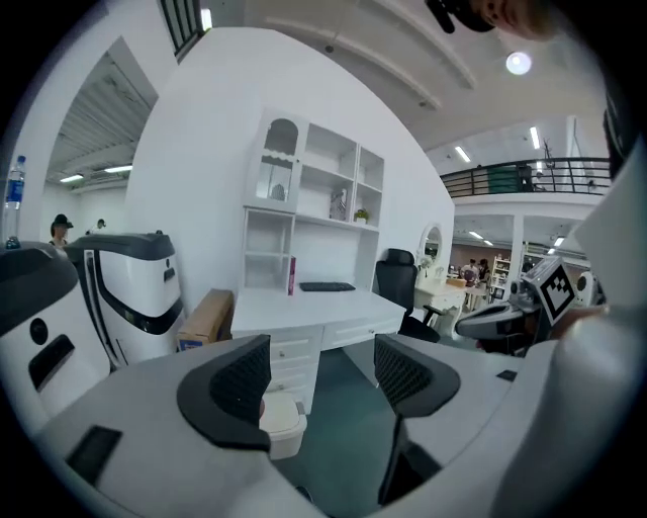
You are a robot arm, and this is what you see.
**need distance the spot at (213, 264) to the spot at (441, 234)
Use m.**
2.846 m

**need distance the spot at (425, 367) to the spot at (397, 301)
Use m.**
1.730 m

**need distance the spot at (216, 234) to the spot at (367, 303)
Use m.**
1.224 m

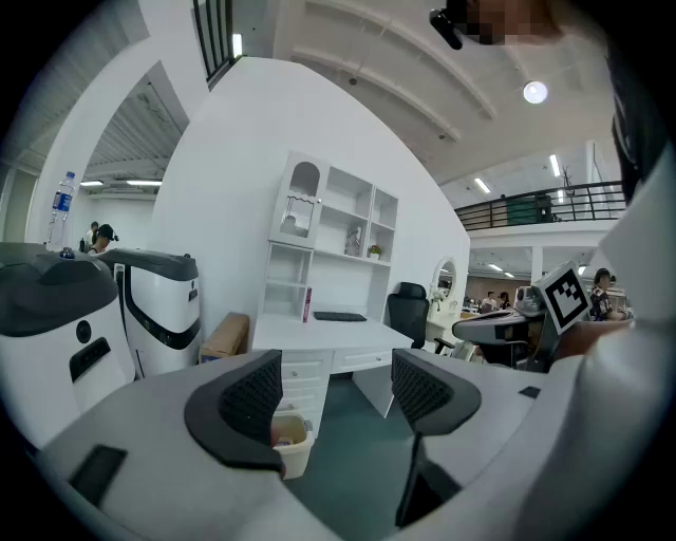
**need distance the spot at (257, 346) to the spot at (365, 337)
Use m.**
0.663 m

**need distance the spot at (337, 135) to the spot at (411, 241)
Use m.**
1.474 m

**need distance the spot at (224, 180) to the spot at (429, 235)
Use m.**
2.383 m

